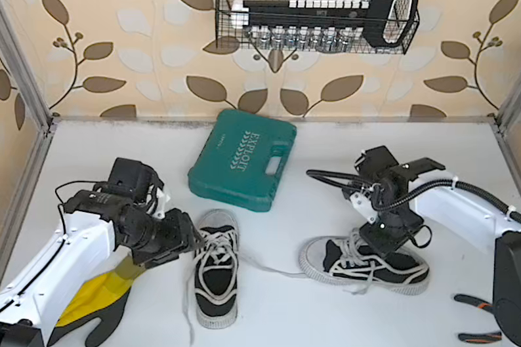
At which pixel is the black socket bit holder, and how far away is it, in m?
(382, 15), 0.856 m
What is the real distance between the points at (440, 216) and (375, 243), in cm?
22.6
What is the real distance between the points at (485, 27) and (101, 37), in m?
0.854
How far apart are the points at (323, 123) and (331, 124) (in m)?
0.018
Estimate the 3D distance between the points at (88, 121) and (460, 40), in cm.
91.2
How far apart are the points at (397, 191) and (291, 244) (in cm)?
34.7
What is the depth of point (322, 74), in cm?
115.4
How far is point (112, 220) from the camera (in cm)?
59.8
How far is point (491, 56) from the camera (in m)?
1.114
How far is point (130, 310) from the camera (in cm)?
91.6
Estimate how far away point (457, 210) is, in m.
0.613
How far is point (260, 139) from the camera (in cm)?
112.2
